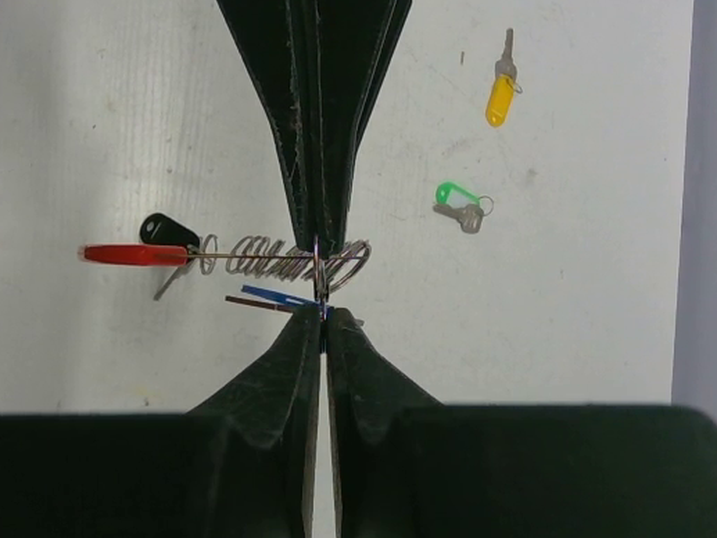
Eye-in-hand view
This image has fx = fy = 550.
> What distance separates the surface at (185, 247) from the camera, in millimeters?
349 mm
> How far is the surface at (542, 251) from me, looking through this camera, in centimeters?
53.3 cm
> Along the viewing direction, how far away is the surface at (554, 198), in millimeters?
539 mm
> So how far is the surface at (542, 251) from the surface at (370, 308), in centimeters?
20.2 cm
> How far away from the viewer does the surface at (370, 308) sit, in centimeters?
43.1 cm
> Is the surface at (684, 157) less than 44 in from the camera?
Yes
